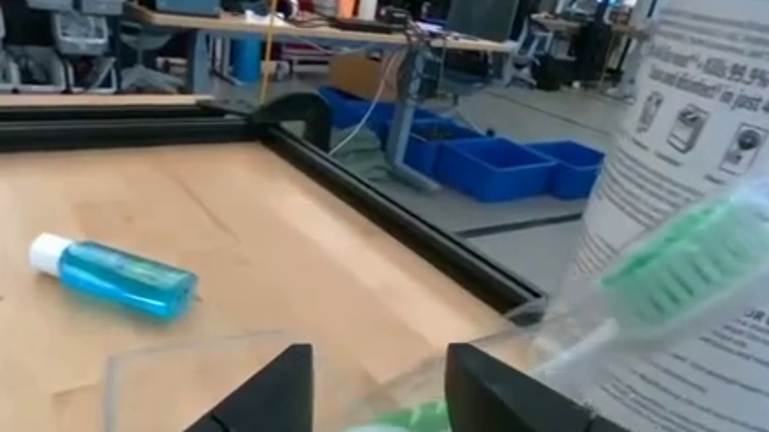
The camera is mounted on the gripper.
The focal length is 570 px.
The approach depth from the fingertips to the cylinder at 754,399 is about 25 mm.
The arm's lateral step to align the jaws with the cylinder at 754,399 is 98 mm to the right.
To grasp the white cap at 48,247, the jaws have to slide left.
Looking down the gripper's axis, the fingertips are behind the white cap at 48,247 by 199 mm.
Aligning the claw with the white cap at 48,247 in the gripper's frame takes 163 mm to the left and 42 mm down.
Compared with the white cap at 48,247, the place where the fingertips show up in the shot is lower.
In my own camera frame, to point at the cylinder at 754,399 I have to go down.
